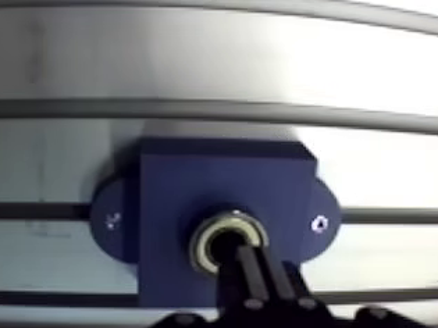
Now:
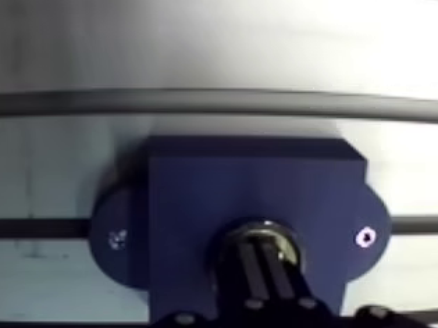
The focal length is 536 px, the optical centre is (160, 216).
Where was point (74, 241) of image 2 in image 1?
[77, 222]
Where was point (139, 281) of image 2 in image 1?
[130, 257]
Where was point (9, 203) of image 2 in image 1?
[22, 190]
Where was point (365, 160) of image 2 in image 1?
[316, 160]
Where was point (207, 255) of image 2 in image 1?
[187, 235]
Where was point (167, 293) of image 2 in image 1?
[153, 268]
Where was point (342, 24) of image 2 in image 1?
[304, 48]
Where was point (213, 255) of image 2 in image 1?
[191, 235]
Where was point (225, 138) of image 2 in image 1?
[204, 140]
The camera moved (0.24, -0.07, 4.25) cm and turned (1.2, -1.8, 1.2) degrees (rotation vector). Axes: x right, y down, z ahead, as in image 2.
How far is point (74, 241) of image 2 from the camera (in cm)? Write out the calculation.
Same point in image 1: (77, 222)
Lens distortion: small
Without the rotation = (77, 222) rotated by (-1.2, 1.8, -1.2) degrees = (94, 235)
Shift in x = 94 - 74 = 20 px
Pixels from centre = 94 - 160 = -66 px
Depth = (focal length · move right - pixels from centre · move ahead) / shift = (536 · 0.24 - (-66) · 4.25) / 20 = (128.64 - (-280.5)) / 20 = 409.14 / 20 = 20.5 cm
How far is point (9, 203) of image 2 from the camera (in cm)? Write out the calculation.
Same point in image 1: (22, 190)
Lens distortion: too large to triangulate
Estimated depth ≈ 20.1 cm
